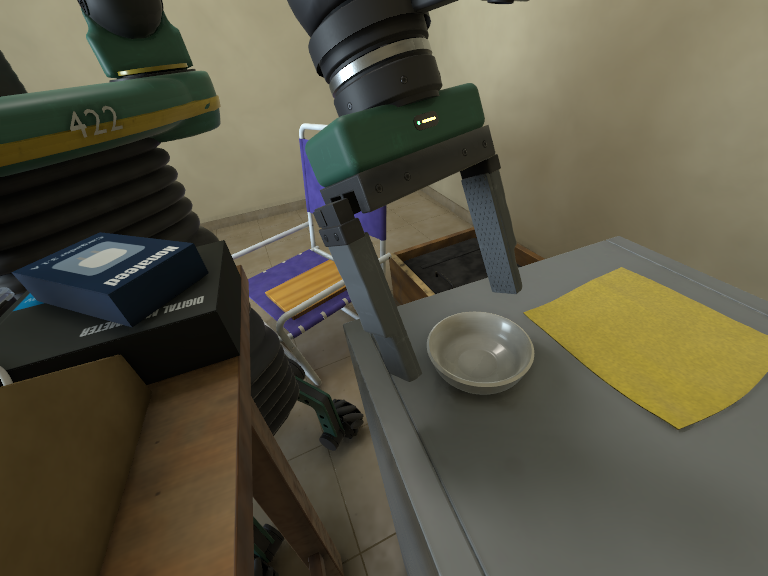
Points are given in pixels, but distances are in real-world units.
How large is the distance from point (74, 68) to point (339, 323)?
212.4 centimetres

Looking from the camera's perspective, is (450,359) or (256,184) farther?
(256,184)

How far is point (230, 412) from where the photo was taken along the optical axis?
0.808 feet

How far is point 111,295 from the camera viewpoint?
24.3 centimetres

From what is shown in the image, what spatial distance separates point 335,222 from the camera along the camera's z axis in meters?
0.178

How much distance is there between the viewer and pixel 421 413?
9.81 inches

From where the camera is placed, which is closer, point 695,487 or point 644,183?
point 695,487

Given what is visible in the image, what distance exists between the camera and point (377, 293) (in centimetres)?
19.0

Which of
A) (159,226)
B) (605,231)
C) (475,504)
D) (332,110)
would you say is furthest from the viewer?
(332,110)

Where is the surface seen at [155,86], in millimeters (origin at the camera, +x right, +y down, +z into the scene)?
(-314, -277, 459)

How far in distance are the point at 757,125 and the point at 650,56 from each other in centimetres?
34.0

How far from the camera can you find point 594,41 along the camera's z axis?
1075mm

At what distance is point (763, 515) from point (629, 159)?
1203 millimetres

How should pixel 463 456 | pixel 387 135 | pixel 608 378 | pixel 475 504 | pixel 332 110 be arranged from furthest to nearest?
1. pixel 332 110
2. pixel 608 378
3. pixel 463 456
4. pixel 475 504
5. pixel 387 135

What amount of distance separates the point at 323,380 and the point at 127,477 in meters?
1.048

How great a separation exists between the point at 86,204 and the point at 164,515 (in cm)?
47.7

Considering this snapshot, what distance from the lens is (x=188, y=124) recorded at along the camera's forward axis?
552mm

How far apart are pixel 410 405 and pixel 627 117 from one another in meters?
1.250

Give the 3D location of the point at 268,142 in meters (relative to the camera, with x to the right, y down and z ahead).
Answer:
(-0.828, -1.043, 2.399)

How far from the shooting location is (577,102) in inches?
47.00

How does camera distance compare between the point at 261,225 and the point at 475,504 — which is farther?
the point at 261,225

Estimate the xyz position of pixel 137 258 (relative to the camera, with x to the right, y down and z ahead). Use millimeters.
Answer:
(-210, -25, 285)

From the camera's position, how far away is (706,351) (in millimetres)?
261
